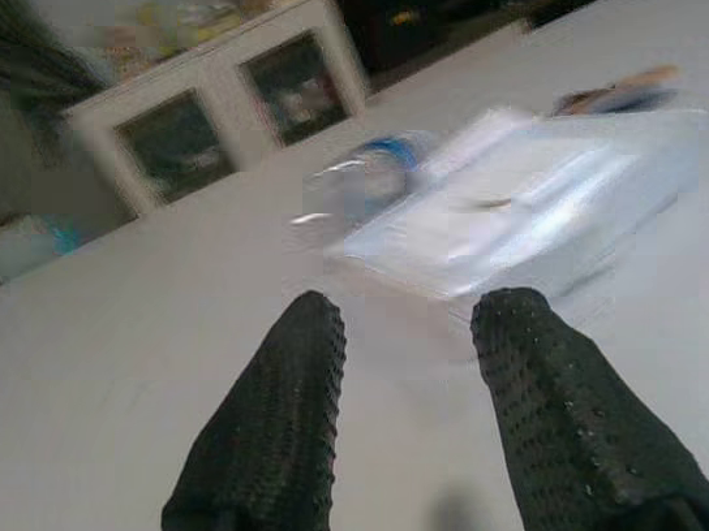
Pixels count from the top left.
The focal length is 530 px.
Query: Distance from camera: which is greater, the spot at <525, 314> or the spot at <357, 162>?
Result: The spot at <357, 162>.
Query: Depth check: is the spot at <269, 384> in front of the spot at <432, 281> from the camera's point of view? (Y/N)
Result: Y.
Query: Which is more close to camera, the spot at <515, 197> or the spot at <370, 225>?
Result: The spot at <515, 197>.
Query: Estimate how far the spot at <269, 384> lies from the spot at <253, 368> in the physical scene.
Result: 9 mm.
